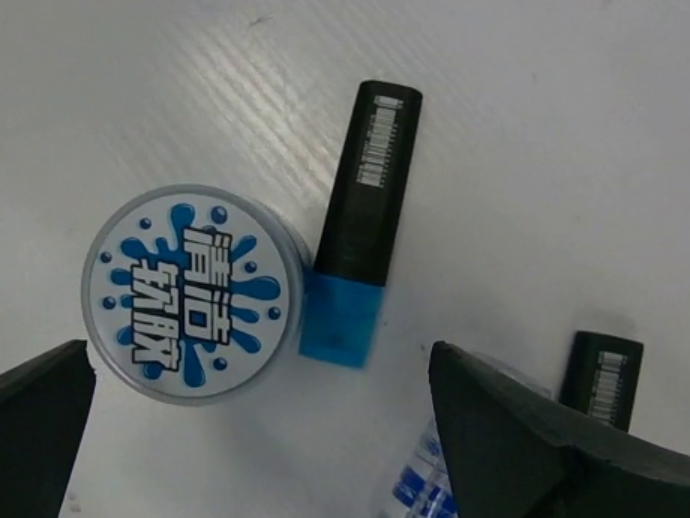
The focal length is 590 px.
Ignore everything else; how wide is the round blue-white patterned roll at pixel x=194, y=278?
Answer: 6.0 cm
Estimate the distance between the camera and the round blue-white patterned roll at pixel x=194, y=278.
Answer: 16.4 cm
